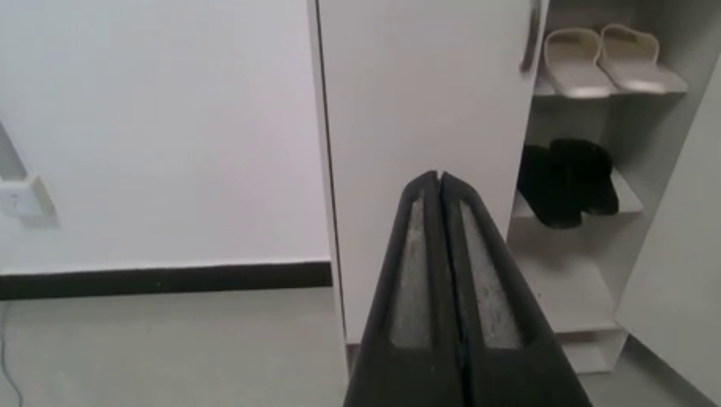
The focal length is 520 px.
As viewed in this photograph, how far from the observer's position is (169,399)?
3.118ft

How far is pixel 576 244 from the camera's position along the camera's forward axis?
1.024 metres

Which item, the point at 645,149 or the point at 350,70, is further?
the point at 645,149

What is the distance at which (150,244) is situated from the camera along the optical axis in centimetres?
106.0

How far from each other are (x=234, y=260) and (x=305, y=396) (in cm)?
31.8

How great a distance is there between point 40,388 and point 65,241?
27.3cm

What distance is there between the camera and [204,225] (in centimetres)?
103.7

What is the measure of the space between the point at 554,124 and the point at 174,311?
0.838 m

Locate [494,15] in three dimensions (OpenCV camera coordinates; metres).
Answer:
(0.140, -0.197, 0.539)

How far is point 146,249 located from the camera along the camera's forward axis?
1.068m

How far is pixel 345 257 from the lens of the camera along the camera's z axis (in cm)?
72.5

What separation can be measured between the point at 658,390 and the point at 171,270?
3.219 feet

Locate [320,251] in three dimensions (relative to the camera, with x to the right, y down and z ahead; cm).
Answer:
(-8.2, 9.8, 107.7)

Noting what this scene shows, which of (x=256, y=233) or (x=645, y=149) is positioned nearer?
(x=645, y=149)

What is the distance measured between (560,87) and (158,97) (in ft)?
2.065

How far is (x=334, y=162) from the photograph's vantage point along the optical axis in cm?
62.7

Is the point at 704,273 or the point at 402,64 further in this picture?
the point at 704,273

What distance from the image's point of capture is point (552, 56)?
698 mm

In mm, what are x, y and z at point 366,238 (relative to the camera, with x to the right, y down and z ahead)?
(8, 48, 709)

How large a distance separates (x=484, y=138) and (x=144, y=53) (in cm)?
55.2

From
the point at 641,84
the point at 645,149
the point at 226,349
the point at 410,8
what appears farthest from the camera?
the point at 226,349

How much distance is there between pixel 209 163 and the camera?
3.141 feet

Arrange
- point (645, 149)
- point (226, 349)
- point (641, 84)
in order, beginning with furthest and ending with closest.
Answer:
1. point (226, 349)
2. point (645, 149)
3. point (641, 84)
